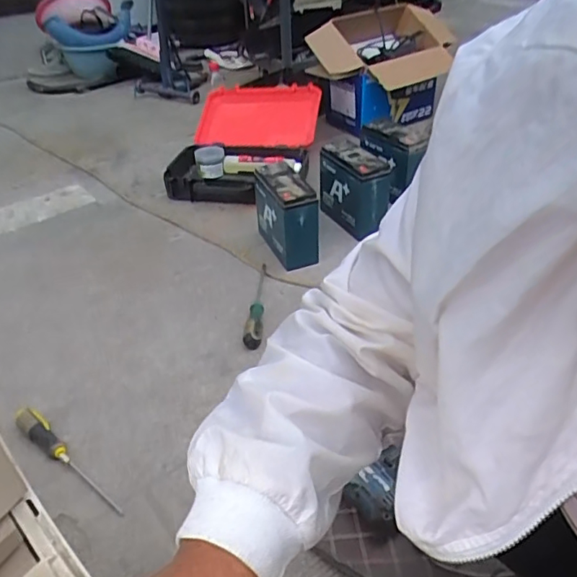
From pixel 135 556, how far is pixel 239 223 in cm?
83.1

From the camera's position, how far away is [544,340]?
237 mm

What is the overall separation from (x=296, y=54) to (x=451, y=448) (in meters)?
2.428

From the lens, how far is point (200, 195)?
145.3 cm

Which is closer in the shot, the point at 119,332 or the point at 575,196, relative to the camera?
the point at 575,196

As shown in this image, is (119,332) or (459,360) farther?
(119,332)

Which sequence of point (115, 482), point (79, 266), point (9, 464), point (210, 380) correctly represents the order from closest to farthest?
point (9, 464) → point (115, 482) → point (210, 380) → point (79, 266)

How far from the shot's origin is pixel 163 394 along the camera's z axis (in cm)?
89.6

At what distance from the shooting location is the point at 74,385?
0.912m

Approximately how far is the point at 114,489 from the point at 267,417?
538 mm

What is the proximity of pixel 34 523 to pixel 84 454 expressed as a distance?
1.444ft

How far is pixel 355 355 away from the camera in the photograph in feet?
1.134

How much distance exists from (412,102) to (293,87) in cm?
43.9

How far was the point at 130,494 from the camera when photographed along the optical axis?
0.742 meters

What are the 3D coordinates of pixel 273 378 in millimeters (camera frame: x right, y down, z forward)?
(-9, 57, 340)

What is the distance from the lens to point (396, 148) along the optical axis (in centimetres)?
137.3

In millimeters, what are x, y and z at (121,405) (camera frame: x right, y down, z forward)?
(-270, 190, 871)

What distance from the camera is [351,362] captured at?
1.134 feet

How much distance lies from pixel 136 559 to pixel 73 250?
0.810 meters

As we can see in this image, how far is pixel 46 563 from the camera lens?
37.6 cm

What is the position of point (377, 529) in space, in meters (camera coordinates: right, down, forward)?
(0.111, 0.300, 0.671)

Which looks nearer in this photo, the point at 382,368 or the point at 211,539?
the point at 211,539

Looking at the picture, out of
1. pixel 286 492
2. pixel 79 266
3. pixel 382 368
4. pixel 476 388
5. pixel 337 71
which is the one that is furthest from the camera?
pixel 337 71
